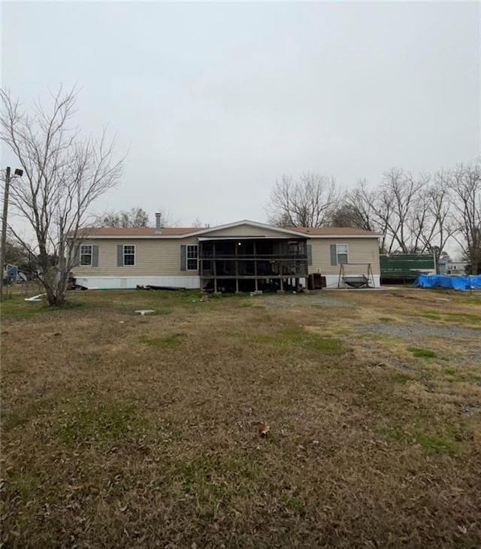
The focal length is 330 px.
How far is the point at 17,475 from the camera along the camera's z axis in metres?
2.16

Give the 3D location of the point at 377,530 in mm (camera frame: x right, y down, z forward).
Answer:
(709, 1323, 1713)

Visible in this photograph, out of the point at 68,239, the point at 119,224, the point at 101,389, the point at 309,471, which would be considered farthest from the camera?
the point at 119,224

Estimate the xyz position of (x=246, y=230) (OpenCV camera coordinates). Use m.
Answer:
(0.29, -2.24, 16.91)

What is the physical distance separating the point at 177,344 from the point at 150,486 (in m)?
3.63

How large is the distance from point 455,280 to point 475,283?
213 cm

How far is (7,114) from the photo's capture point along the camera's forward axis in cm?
1012

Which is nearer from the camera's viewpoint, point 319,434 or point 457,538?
point 457,538

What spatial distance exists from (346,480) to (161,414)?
1677 millimetres

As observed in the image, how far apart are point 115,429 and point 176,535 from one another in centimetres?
127

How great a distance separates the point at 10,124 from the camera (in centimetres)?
1022

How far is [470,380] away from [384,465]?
7.95 feet

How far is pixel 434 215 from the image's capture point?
1430 inches

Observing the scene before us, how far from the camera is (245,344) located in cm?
563

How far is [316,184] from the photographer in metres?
35.5

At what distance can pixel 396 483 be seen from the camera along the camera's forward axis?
2057mm

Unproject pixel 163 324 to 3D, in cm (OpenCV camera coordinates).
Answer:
(-178, 115, 764)

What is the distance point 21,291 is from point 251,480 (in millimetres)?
17595

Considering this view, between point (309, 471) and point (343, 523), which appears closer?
point (343, 523)

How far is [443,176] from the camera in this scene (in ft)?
113

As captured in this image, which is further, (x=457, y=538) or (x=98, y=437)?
(x=98, y=437)

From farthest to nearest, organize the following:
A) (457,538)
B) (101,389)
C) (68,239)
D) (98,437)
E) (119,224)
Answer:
(119,224) → (68,239) → (101,389) → (98,437) → (457,538)

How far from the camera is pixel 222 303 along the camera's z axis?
12133 mm
